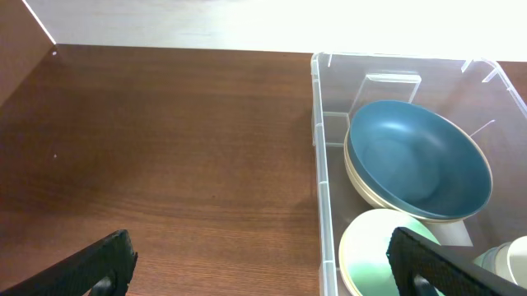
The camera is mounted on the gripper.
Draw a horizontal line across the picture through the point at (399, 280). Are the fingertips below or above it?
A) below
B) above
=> B) above
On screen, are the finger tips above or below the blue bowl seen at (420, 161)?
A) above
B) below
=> B) below
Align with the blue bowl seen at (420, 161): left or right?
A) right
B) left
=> A) right
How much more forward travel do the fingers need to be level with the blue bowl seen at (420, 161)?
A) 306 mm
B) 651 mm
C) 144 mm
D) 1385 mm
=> A) 306 mm
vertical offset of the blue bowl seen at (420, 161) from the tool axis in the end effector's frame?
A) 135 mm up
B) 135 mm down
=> B) 135 mm down
